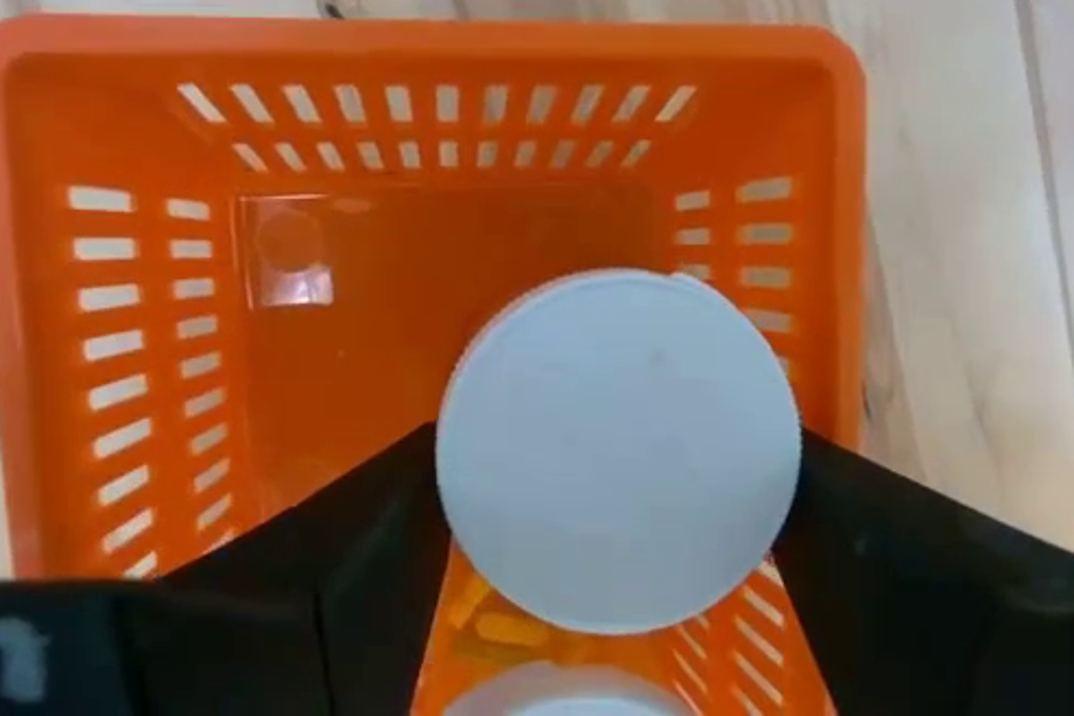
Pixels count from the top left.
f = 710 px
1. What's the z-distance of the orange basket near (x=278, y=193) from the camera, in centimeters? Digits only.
13.8
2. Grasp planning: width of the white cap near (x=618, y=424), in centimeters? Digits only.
4.0
